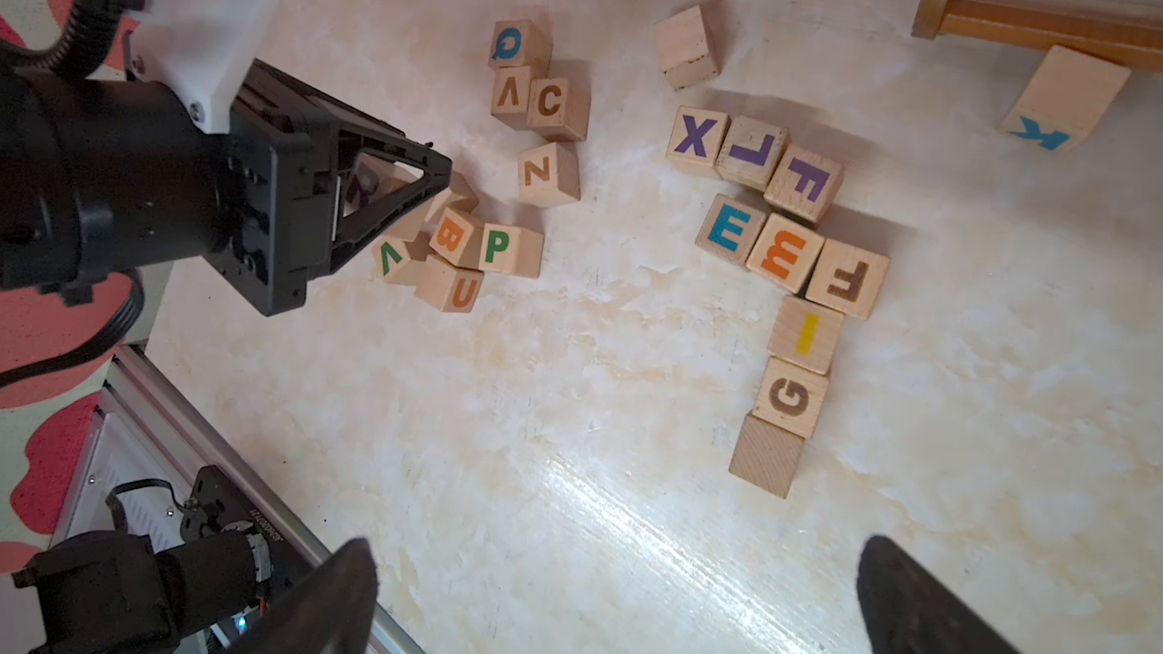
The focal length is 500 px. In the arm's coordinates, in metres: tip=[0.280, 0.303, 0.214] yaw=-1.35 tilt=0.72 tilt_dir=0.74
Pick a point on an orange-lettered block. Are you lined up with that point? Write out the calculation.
Orange-lettered block: at (789, 245)
Going straight down, the gripper lands at: (749, 444)
Error right in the picture: about 0.024 m
Error up in the picture: about 0.092 m
Picture right, in the arm's axes = (cos(yaw), sin(yaw)) = (cos(-1.35), sin(-1.35)) = (0.219, -0.976)
Picture up, in the arm's axes = (-sin(yaw), cos(yaw)) = (0.976, 0.219)
Move = error right * picture right + error up * picture up = 0.024 * (0.219, -0.976) + 0.092 * (0.976, 0.219) = (0.095, -0.003) m
New position = tip + move = (0.280, 0.303) + (0.095, -0.003) = (0.375, 0.300) m
Distance to move = sqrt(0.095^2 + (-0.003)^2) = 0.095 m
Lined up (within 0.02 m)? 0.095 >= 0.02, so no
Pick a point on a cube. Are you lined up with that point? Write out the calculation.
Cube: at (1072, 89)
Going straight down, the gripper lands at: (749, 444)
Error right in the picture: about 0.142 m
Error up in the picture: about 0.147 m
Picture right, in the arm's axes = (cos(yaw), sin(yaw)) = (cos(-1.35), sin(-1.35)) = (0.219, -0.976)
Picture up, in the arm's axes = (-sin(yaw), cos(yaw)) = (0.976, 0.219)
Move = error right * picture right + error up * picture up = 0.142 * (0.219, -0.976) + 0.147 * (0.976, 0.219) = (0.175, -0.106) m
New position = tip + move = (0.280, 0.303) + (0.175, -0.106) = (0.455, 0.197) m
Distance to move = sqrt(0.175^2 + (-0.106)^2) = 0.205 m
Lined up (within 0.02 m)? 0.205 >= 0.02, so no
